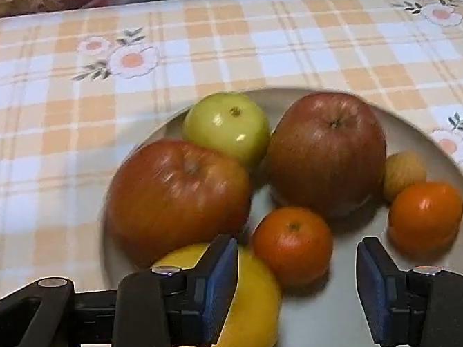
**Judging by the image, how wide do you think the tangerine @ column 426, row 214 is?**
approximately 1.5 inches

**Range to the green apple?**
approximately 10.5 inches

**what depth is the yellow fruit @ column 406, row 168 at**
approximately 10.8 inches

